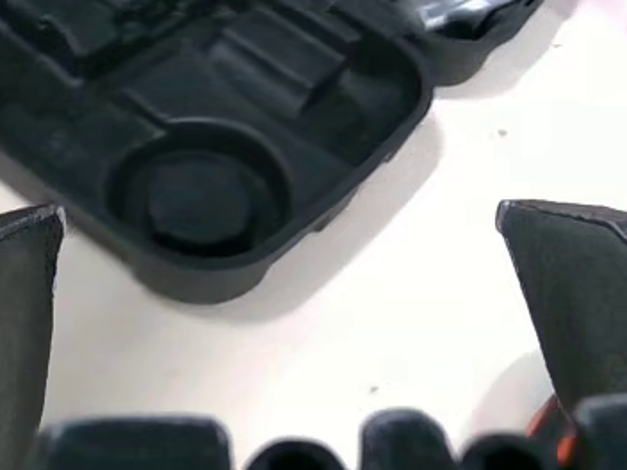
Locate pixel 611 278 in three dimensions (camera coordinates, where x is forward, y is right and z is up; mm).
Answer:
(81, 32, -5)

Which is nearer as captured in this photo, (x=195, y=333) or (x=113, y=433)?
(x=113, y=433)

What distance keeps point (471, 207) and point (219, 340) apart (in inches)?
4.30

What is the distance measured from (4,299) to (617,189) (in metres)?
0.264

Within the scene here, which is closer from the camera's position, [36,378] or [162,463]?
[162,463]

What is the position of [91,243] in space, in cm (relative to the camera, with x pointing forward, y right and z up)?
(21.7, -7.0, -0.2)

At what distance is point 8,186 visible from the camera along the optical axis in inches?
8.59

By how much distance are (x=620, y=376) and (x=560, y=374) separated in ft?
0.048

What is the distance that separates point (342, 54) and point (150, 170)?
93 millimetres

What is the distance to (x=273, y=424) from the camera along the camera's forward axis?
0.201 metres

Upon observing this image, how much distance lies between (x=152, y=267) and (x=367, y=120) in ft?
0.333

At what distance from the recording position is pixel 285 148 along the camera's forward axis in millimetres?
229

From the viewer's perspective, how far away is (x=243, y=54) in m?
0.254

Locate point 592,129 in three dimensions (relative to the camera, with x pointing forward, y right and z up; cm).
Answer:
(30.6, 11.6, 4.5)

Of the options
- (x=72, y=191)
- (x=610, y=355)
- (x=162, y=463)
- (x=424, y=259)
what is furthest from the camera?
(x=424, y=259)

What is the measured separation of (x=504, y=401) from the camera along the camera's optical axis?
22.4 cm

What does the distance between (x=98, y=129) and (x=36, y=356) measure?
15.0 cm

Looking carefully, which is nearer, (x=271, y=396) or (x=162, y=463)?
(x=162, y=463)

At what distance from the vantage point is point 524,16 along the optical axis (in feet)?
0.986

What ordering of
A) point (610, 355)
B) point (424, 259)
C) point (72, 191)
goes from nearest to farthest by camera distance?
point (610, 355) < point (72, 191) < point (424, 259)

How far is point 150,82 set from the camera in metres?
0.232

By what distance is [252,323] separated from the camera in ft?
0.712

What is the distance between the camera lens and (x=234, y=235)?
0.692 ft
